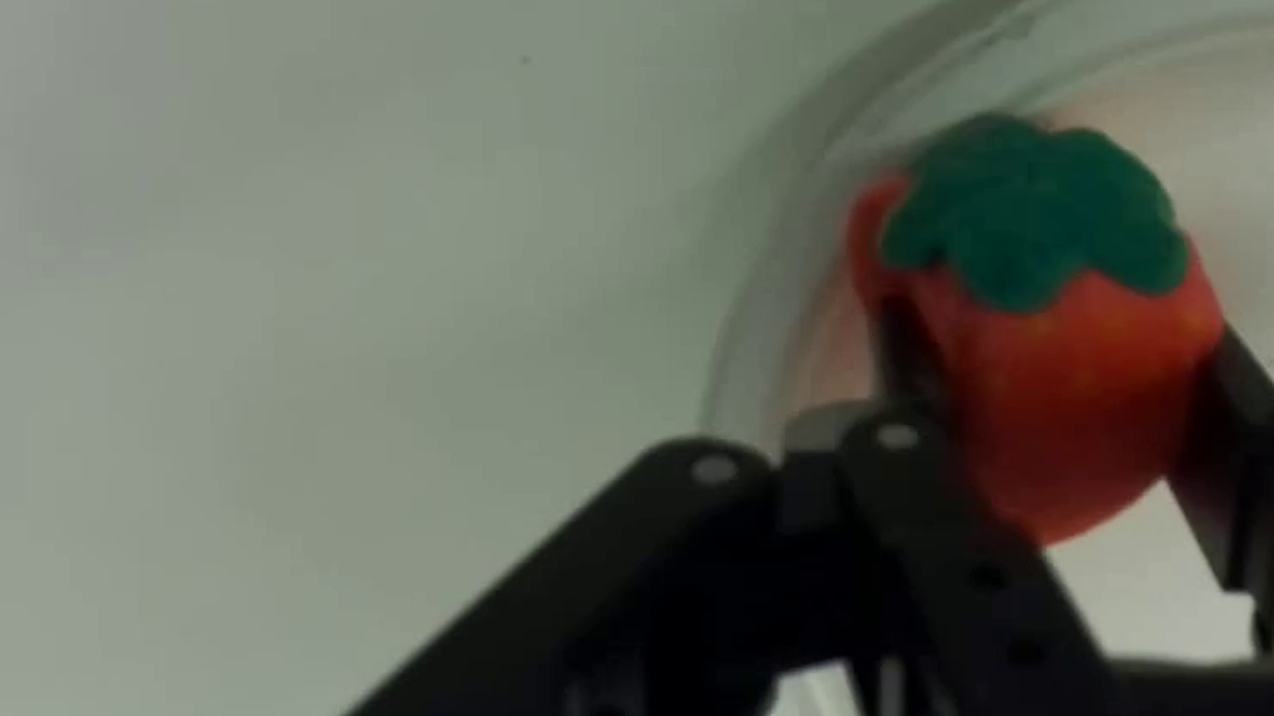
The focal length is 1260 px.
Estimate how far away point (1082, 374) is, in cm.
15.1
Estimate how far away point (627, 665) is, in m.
0.098
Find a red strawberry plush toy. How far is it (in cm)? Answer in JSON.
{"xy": [1016, 233], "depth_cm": 15.6}
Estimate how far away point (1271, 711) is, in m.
0.092
